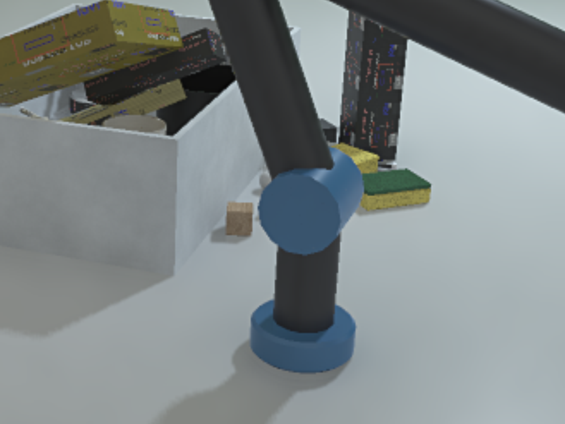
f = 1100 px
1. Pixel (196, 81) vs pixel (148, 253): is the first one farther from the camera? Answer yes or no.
Yes.
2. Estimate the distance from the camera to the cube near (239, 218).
Approximately 1.41 m.
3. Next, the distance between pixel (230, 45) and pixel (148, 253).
Approximately 0.35 m.
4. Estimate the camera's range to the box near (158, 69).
Approximately 1.49 m.
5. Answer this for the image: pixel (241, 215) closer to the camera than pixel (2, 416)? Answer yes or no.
No.
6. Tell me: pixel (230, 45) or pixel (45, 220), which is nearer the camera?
Pixel (230, 45).
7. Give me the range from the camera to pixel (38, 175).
Approximately 1.29 m.
